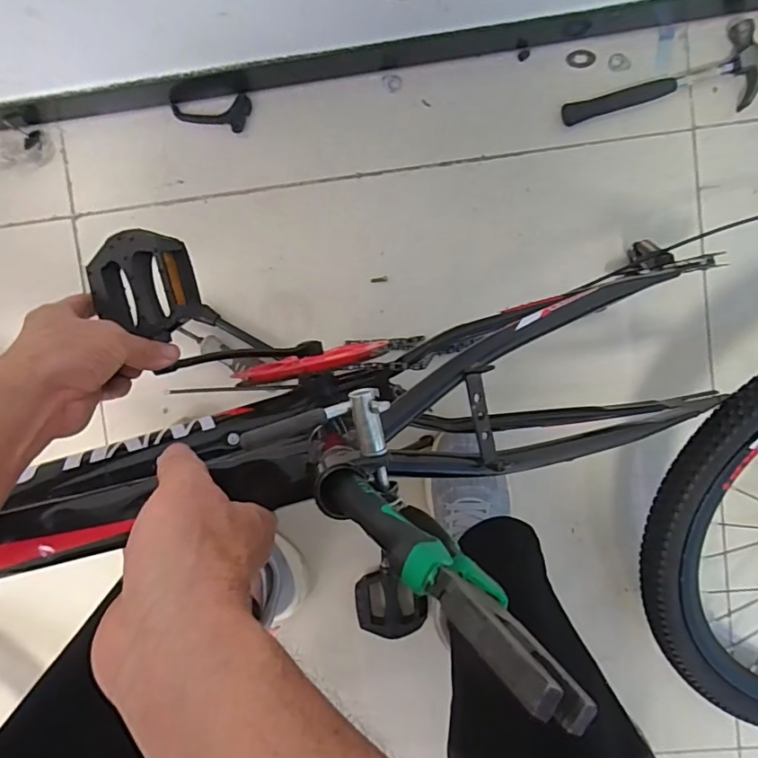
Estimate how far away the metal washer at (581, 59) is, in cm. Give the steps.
Endpoints: (565, 61), (596, 56)
True span ≈ 3.7 cm
Span in the image = √((596 - 565)² + (61 - 56)²) = 31 px
Focal length ≈ 520 px
Depth = focal length · true span / span in the image = 520 · 3.7 / 31 = 62.1 cm
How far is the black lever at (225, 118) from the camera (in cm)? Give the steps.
Endpoints: (172, 112), (252, 107)
True span ≈ 10.3 cm
Span in the image = √((252 - 172)² + (112 - 107)²) = 80 px
Depth = focal length · true span / span in the image = 520 · 10.3 / 80 = 67.0 cm
